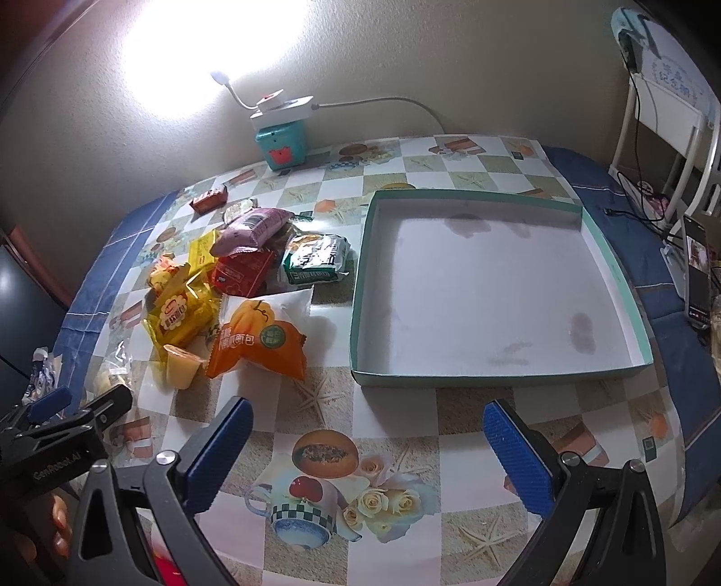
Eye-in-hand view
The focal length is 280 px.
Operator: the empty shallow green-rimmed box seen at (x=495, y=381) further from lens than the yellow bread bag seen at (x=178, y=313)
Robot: no
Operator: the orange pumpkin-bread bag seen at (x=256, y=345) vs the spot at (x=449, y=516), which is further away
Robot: the orange pumpkin-bread bag seen at (x=256, y=345)
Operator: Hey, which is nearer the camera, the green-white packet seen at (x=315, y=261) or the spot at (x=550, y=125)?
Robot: the green-white packet seen at (x=315, y=261)
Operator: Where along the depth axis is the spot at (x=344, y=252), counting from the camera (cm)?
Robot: 27.7 centimetres
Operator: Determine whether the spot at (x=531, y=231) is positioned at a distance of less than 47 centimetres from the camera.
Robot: yes
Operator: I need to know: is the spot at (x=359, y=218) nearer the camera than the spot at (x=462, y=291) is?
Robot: no
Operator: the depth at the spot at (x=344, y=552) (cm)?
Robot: 14.6 centimetres
